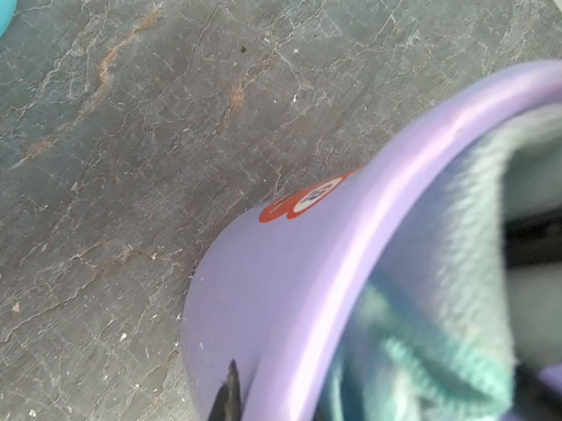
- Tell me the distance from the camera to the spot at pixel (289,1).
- Its depth is about 37.7 cm.
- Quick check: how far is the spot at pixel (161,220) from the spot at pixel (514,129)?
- About 26.5 cm apart.
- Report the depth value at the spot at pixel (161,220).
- Estimated at 30.1 cm.
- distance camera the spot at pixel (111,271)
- Its depth is about 28.4 cm.
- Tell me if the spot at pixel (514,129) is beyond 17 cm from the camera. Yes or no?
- no
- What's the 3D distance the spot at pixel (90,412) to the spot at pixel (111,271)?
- I get 9.2 cm.
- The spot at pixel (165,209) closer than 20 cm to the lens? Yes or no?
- no
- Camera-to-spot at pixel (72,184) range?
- Roughly 28.6 cm from the viewpoint.
